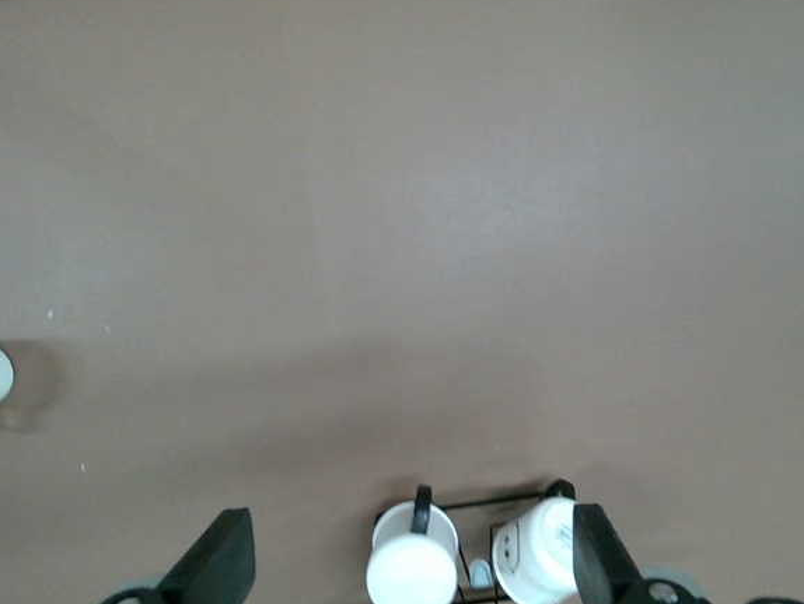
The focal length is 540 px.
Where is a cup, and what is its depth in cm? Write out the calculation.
Pixel: (411, 573)
Endpoints: (371, 555), (455, 555)
Span in the image = 455 - 371 = 84 px
Actual span ≈ 8.1 cm
Distance = focal length * actual span / span in the image = 540 * 8.1 / 84 = 52.1 cm
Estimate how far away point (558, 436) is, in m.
0.662
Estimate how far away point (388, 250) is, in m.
0.631
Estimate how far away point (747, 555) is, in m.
0.688
